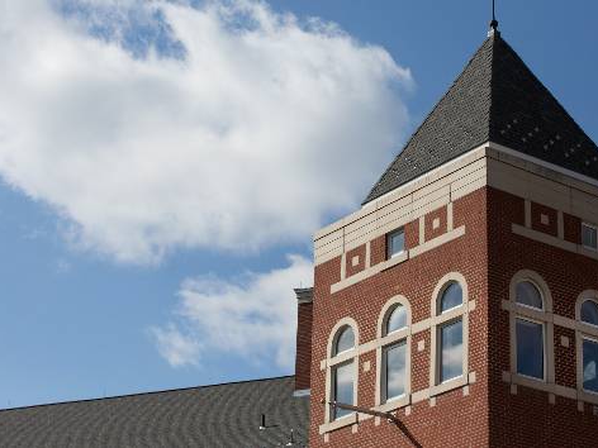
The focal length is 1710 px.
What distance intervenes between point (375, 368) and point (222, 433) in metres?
15.8

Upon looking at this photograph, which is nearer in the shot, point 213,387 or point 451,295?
point 451,295

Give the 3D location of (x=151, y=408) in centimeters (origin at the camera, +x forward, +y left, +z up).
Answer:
(5436, 467, -583)

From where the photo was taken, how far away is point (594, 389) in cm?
3426

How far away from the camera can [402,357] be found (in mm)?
34902

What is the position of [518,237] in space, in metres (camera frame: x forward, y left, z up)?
(33.89, -4.35, -0.26)

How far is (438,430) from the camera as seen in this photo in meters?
33.1

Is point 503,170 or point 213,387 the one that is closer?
point 503,170

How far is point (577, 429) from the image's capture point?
33272 mm

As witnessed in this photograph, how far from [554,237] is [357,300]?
15.1 ft

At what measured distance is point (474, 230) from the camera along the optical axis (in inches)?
1326

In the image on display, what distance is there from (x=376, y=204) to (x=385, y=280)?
1.82 metres

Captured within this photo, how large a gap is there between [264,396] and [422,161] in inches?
683

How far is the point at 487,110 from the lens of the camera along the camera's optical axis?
36114 millimetres

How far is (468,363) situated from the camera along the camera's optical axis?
32816 mm

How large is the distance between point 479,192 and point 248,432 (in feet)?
58.9

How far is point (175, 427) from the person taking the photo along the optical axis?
51.9 m

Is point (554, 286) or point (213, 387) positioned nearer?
point (554, 286)

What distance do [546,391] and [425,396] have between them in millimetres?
2402

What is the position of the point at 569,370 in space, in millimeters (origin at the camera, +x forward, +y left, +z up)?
(33742, -5337, -2888)

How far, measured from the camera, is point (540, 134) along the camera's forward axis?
119 feet
